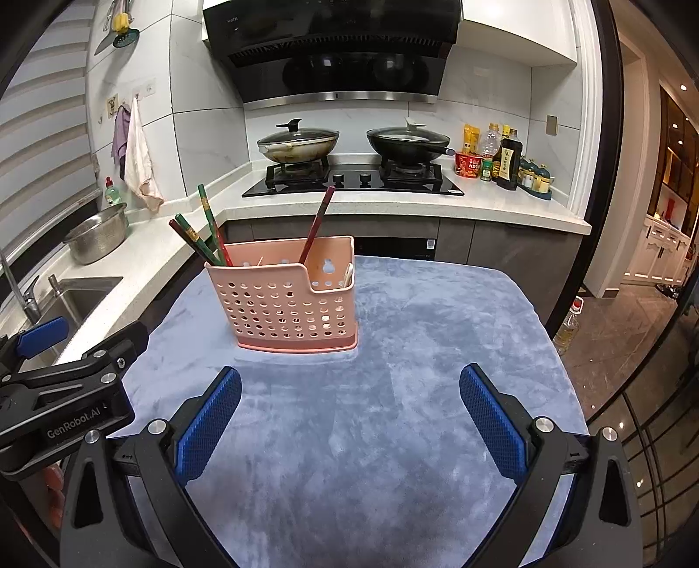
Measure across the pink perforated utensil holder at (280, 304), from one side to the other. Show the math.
Physical span: about 15.8 cm
Opposite edges: (278, 239), (285, 352)
Span in the image = sqrt((285 - 278)^2 + (352 - 239)^2) = 113 px
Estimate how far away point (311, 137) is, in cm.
84.3
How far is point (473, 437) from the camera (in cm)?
25.0
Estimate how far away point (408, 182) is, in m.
0.902
